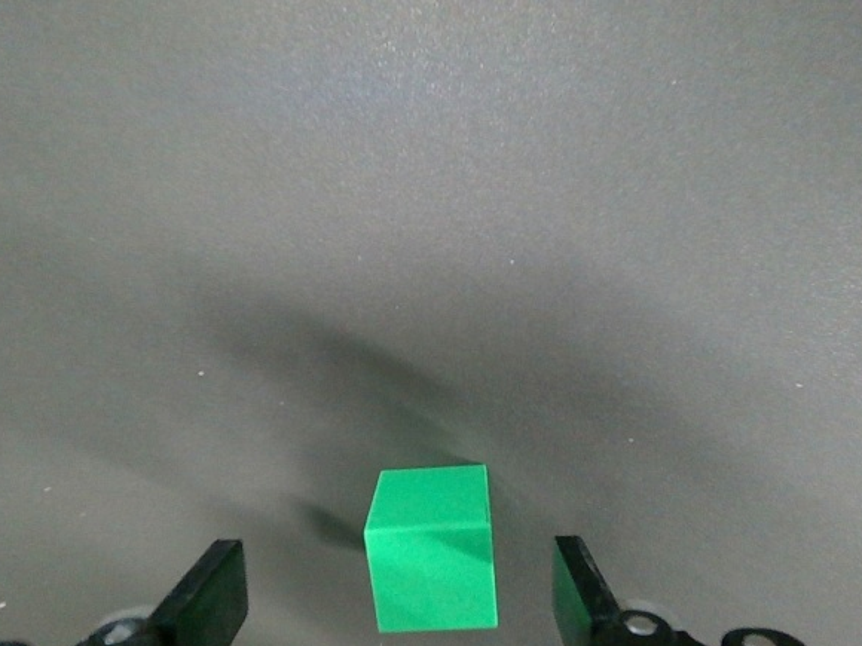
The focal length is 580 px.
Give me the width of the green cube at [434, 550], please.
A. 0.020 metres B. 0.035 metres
B.
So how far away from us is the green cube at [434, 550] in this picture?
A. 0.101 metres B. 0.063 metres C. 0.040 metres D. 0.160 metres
D.
